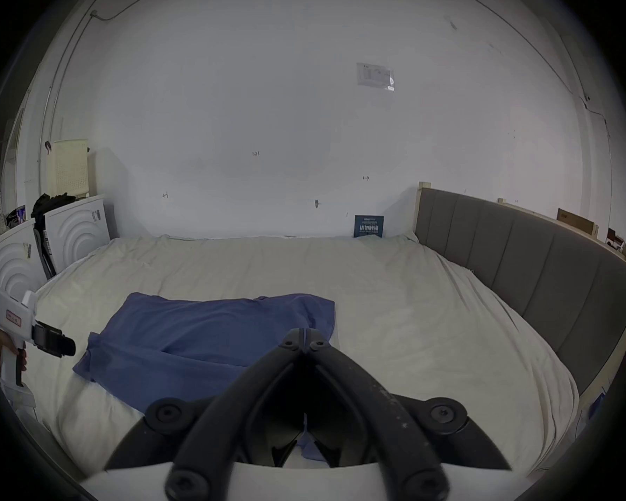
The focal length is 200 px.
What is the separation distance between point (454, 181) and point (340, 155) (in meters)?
0.79

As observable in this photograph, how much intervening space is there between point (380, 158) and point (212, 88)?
3.549 ft

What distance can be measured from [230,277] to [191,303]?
175 mm

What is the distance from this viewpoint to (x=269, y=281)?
0.62 m

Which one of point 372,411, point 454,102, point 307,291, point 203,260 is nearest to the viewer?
point 372,411

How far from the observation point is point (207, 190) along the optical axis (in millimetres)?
1032

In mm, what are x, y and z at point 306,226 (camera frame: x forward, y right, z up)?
(1134, -37, 136)

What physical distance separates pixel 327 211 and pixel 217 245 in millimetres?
623

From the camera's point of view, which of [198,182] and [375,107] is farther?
[198,182]

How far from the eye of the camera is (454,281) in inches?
21.82

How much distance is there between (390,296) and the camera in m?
0.53

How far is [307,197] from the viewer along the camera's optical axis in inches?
42.27

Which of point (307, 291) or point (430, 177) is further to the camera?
point (430, 177)

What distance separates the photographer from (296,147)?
974 millimetres

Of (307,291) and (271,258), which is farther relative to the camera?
(271,258)

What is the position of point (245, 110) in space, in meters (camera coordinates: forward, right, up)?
(0.879, -0.373, 0.773)

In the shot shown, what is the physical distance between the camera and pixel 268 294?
54.8cm

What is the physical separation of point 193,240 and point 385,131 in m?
1.25

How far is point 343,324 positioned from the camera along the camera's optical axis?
443 mm

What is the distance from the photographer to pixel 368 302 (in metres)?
0.51

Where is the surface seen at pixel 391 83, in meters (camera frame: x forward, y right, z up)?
(0.828, 0.468, 0.969)

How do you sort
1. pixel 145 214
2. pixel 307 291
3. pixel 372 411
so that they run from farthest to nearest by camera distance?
pixel 145 214
pixel 307 291
pixel 372 411

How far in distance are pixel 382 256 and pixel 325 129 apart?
2.377 ft
